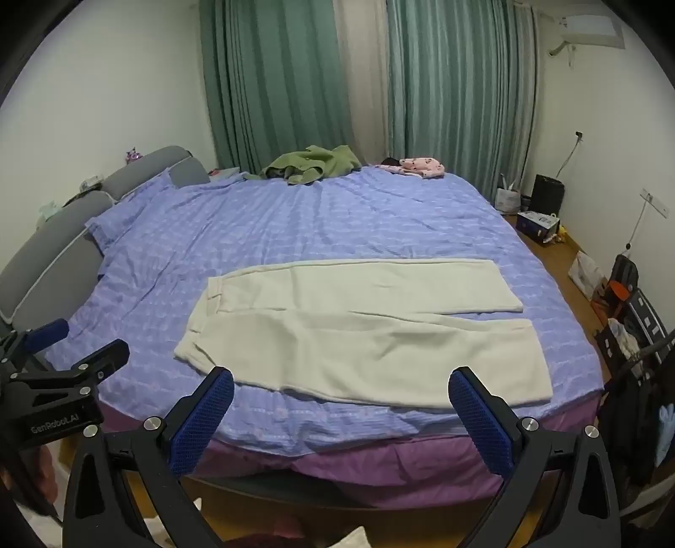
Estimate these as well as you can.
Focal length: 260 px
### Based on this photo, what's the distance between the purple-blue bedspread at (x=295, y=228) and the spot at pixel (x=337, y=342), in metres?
about 0.556 m

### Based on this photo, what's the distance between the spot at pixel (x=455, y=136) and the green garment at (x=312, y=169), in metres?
about 1.625 m

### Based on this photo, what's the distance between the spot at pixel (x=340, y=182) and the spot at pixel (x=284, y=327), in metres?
about 1.044 m

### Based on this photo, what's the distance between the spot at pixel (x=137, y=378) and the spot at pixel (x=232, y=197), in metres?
about 1.146 m

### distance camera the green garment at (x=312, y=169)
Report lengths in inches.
about 55.4 in

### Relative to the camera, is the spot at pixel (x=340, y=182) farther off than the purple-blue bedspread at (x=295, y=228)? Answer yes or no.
yes

